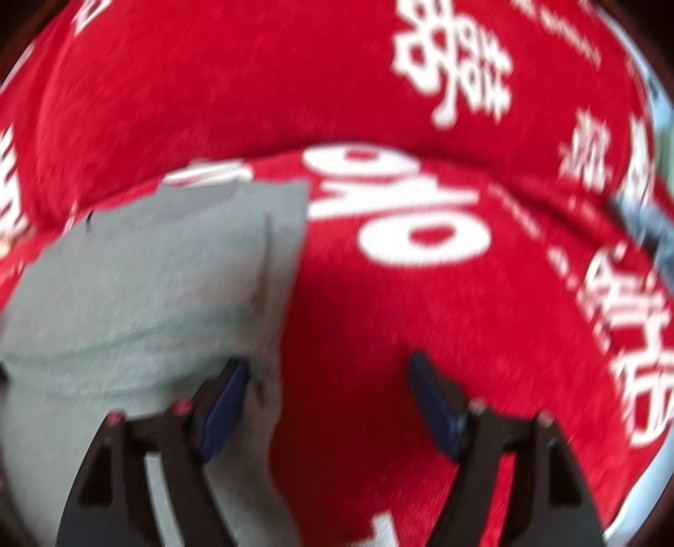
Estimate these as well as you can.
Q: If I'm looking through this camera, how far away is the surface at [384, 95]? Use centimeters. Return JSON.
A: {"estimate_cm": 21.3}
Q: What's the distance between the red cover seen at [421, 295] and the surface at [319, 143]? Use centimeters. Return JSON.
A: {"estimate_cm": 21.2}
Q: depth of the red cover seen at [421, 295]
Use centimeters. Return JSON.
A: {"estimate_cm": 15.1}
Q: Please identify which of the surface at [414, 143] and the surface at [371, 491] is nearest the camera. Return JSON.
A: {"estimate": "surface at [371, 491]"}
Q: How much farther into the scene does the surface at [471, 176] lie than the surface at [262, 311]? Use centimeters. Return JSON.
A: {"estimate_cm": 15.2}
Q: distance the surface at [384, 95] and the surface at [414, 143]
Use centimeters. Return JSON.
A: {"estimate_cm": 7.8}
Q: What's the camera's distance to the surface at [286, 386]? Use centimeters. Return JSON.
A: {"estimate_cm": 11.8}
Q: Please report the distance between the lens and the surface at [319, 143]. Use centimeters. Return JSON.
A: {"estimate_cm": 26.2}
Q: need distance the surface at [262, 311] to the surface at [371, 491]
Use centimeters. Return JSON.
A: {"estimate_cm": 10.2}
